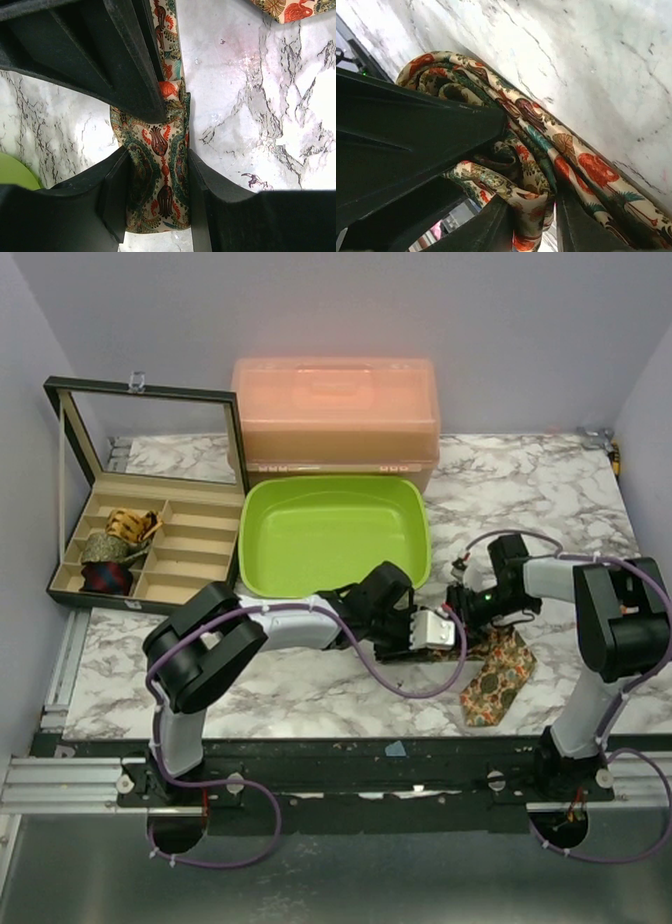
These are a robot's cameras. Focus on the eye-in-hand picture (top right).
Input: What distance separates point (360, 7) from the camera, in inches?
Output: 14.1 in.
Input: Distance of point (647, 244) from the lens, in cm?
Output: 10.3 cm.
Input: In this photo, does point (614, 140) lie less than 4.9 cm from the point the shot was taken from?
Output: No.
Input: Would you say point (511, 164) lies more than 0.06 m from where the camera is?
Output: Yes.
